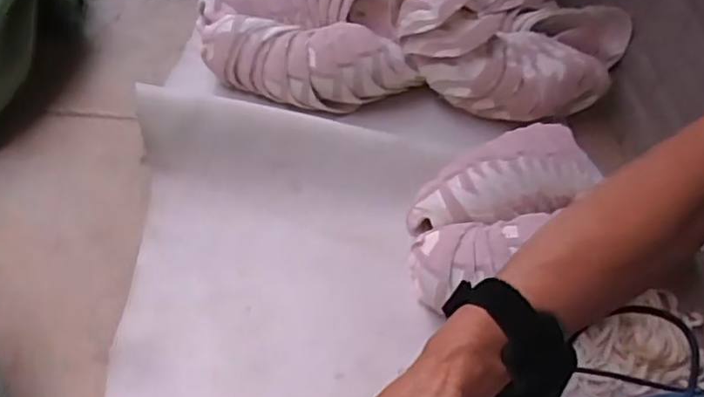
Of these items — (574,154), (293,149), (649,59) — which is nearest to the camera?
(574,154)

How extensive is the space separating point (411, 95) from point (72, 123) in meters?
0.63

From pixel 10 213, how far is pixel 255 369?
467mm

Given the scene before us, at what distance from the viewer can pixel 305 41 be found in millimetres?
1188

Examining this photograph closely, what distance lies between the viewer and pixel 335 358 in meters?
0.86

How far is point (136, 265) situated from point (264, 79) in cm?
45.0

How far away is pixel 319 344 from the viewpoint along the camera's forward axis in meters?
0.89

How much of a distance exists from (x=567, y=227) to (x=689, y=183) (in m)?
0.07

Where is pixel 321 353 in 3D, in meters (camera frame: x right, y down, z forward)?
(-0.042, 0.210, 0.873)

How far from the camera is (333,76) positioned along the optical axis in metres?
1.18

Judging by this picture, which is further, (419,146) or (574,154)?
(419,146)

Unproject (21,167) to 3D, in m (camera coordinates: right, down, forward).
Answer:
(-0.537, -0.049, 1.063)

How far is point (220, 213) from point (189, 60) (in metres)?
0.49

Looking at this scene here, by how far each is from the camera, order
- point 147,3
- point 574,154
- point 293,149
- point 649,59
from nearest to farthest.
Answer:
point 574,154
point 293,149
point 649,59
point 147,3

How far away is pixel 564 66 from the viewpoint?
4.073 ft

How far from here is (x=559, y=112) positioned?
1.25 metres

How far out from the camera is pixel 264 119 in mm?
1080

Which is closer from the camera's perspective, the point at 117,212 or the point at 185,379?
the point at 185,379

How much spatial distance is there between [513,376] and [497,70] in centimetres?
93.0

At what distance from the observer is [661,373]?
86.7 cm

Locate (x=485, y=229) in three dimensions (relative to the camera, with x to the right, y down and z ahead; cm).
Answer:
(17.8, 4.2, 85.7)

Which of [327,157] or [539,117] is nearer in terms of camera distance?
[327,157]

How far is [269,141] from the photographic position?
107.3 centimetres
